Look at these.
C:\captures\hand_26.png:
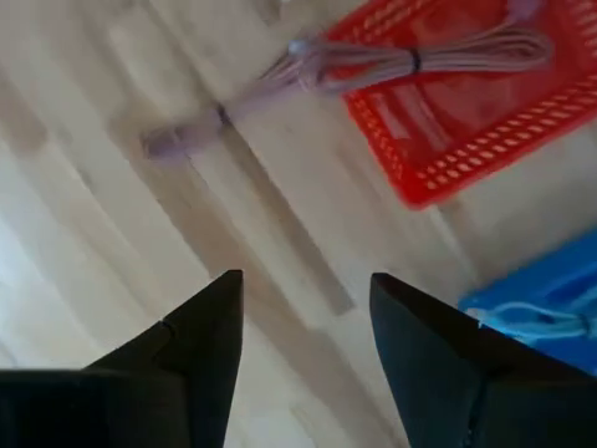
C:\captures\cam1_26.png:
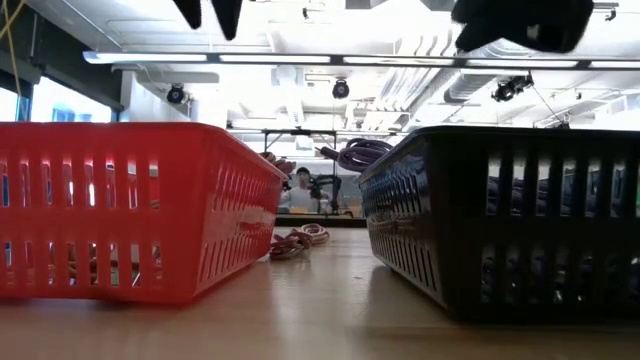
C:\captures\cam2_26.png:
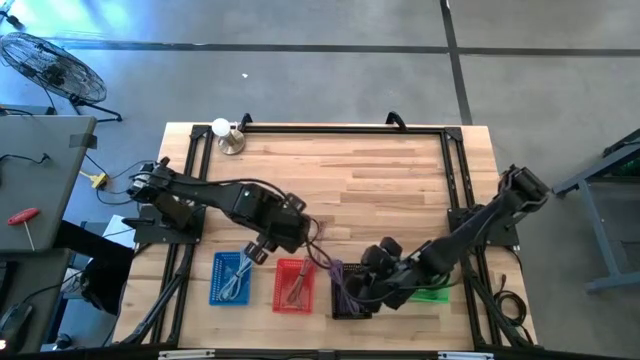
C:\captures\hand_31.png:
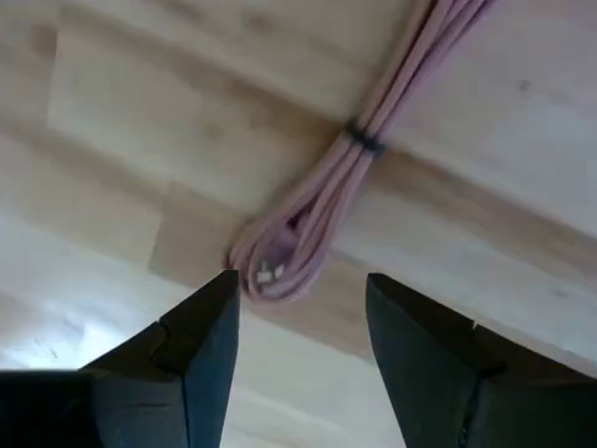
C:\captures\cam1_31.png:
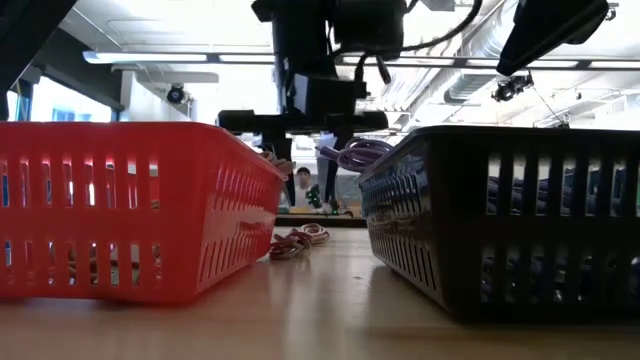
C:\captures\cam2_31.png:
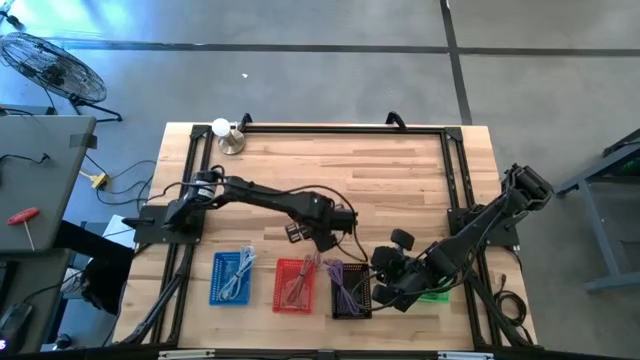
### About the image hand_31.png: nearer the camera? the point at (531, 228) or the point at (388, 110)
point at (388, 110)

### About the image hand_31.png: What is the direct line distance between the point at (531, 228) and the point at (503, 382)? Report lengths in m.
0.098

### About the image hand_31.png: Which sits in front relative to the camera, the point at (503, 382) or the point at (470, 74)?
point at (503, 382)

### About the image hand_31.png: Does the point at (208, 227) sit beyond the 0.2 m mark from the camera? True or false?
false

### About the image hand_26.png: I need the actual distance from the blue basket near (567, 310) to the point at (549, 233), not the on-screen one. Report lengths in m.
0.058

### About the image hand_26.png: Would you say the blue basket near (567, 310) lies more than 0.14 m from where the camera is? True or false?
true

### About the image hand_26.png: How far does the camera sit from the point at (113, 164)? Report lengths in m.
0.315

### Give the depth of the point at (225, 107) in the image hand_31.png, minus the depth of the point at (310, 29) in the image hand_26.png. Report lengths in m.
-0.149

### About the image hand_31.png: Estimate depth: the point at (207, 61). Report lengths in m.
0.122

